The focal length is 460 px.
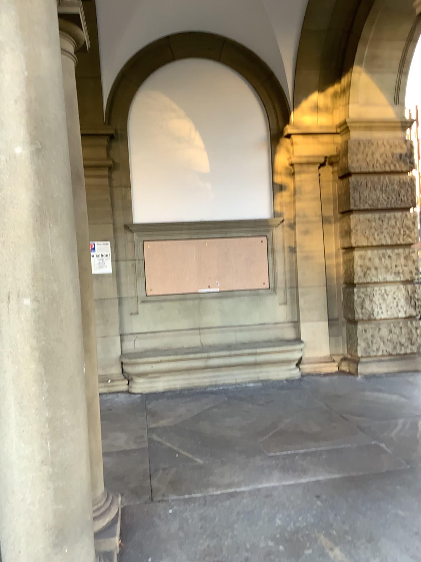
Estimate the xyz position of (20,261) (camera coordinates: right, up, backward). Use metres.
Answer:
(-0.81, 0.06, -1.98)

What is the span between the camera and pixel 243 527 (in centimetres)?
281

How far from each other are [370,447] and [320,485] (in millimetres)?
786

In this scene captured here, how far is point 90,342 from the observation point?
108 inches

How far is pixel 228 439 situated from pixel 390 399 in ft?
6.41

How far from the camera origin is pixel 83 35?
2.85 meters

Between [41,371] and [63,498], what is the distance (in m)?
0.58

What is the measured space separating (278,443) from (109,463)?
1419 millimetres

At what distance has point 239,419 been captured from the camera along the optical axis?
4.62 metres

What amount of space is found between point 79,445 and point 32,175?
1.21 m

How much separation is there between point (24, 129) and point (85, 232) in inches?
35.8

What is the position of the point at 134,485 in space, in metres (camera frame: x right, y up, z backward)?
(-0.55, -1.53, -3.37)

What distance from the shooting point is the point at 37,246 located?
1.96 m

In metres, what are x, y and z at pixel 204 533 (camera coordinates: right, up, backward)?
(-0.03, -1.54, -2.76)

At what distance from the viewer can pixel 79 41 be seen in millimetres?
2863

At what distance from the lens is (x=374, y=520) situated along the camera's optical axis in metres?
2.79

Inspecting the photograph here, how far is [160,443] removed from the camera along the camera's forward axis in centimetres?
412

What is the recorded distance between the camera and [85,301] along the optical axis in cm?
269
